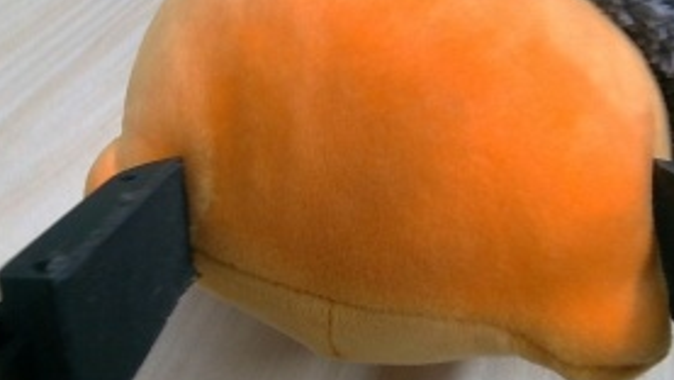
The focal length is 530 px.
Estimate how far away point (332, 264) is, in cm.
8.1
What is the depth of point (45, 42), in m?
0.214
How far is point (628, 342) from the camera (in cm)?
7.5
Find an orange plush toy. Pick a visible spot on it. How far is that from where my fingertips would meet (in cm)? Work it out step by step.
Where the fingertips would meet: pixel (410, 183), depth ~ 11.4 cm
Orange plush toy: pixel (397, 98), depth ~ 7.5 cm
Forward = object depth - fingertip depth = 7.5 - 11.4 = -3.9 cm
Right of the fingertips ~ -0.5 cm
Down from the fingertips ~ -1.5 cm
Straight-line distance = sqrt(forward**2 + right**2 + down**2) = sqrt((-3.9)**2 + (-0.5)**2 + (-1.5)**2) = 4.2 cm
